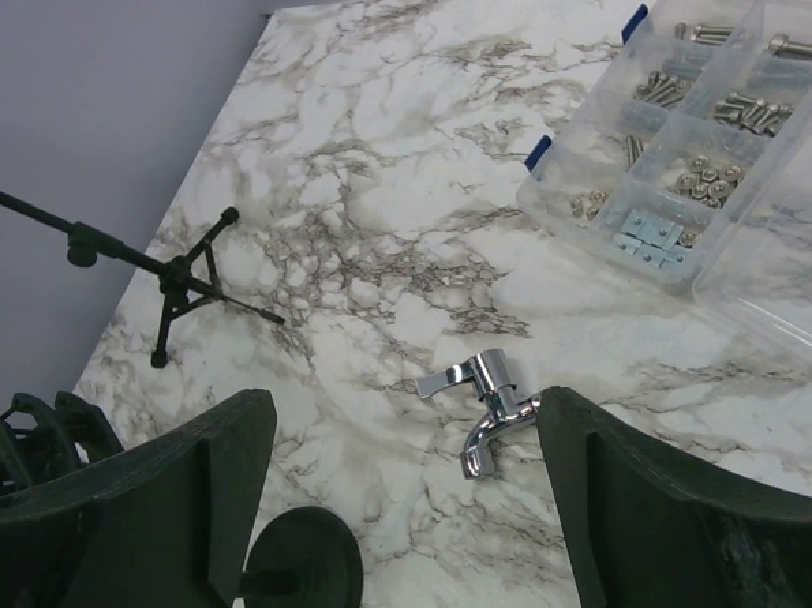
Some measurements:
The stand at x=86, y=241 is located seventeen inches from the end effector's fingertips.
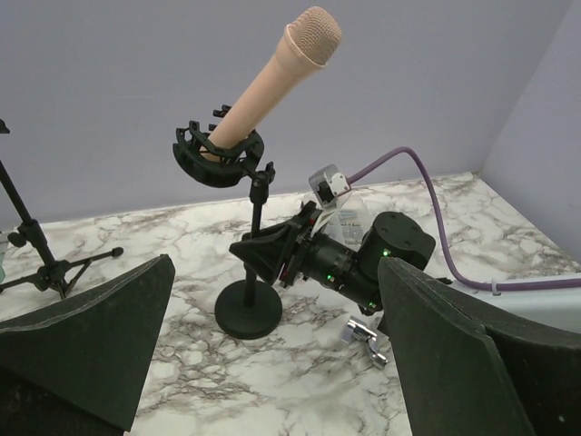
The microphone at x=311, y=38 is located nine inches from the end effector's fingertips.
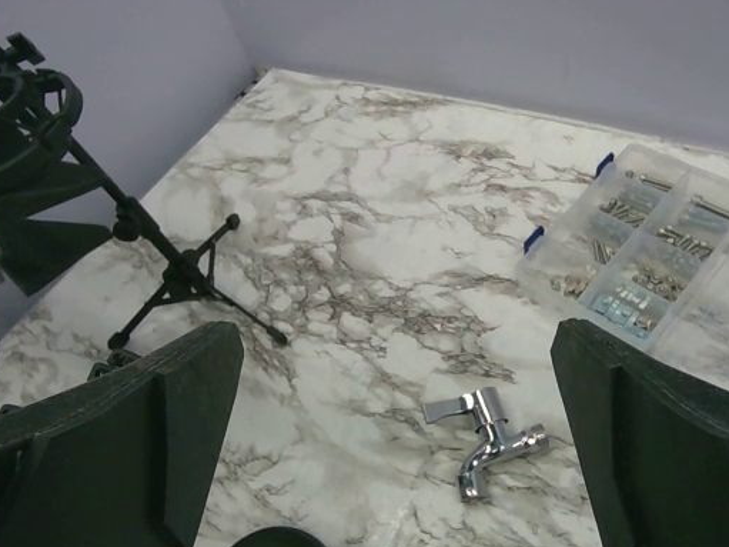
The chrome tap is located thirteen inches from the end effector's fingertips.
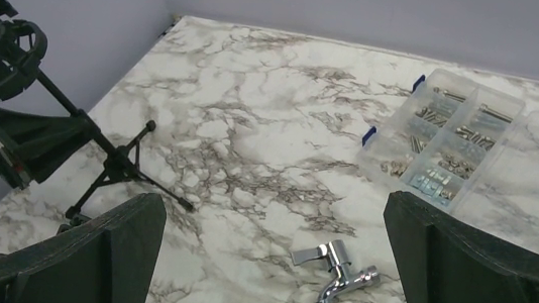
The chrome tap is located thirteen inches from the end effector's fingertips.
